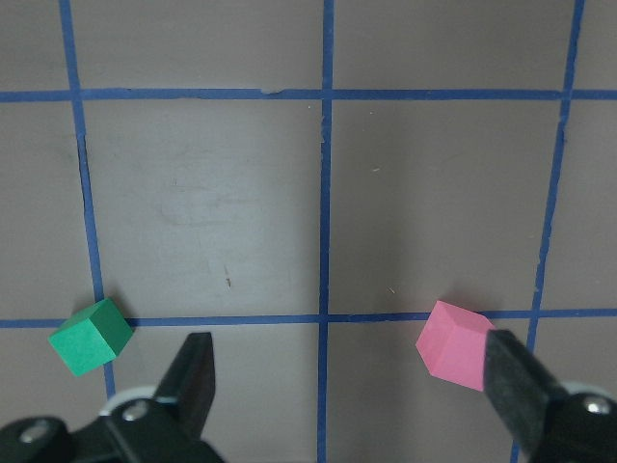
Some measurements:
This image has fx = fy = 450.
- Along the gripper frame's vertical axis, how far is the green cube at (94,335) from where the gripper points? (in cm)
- Down 11.8 centimeters.
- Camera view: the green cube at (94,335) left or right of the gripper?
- Left.
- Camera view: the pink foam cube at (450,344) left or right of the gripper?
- Right.
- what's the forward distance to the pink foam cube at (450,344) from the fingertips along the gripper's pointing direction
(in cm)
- 26.7 centimeters.
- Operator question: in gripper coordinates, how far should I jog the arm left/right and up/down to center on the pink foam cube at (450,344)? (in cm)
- Right 11.5 centimeters, down 13.1 centimeters.
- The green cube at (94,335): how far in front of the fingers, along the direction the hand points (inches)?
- 9.9 inches.
